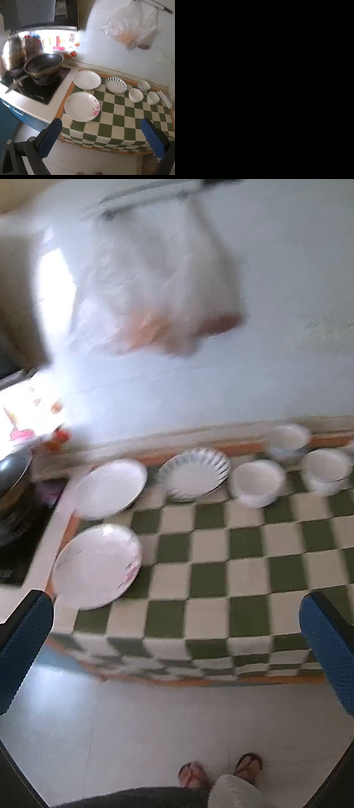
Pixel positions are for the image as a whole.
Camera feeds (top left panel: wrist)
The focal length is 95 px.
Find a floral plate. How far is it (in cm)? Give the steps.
Location: (82, 107)
Opposite edges: (65, 101), (99, 112)
Apparent size = sqrt((99 - 65)**2 + (112 - 101)**2) = 36 px
Actual size ~ 21.6 cm
Distance = focal length * actual size / apparent size = 95 * 21.6 / 36 = 57.0 cm
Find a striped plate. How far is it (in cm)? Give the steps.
Location: (116, 84)
Opposite edges: (105, 79), (126, 90)
Apparent size = sqrt((126 - 105)**2 + (90 - 79)**2) = 24 px
Actual size ~ 18.9 cm
Distance = focal length * actual size / apparent size = 95 * 18.9 / 24 = 74.8 cm
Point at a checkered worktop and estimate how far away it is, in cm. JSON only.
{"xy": [131, 121], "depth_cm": 56.8}
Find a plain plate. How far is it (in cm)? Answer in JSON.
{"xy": [87, 79], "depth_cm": 74.5}
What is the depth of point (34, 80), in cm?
55.0
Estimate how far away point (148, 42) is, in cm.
54.0
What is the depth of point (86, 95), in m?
0.619
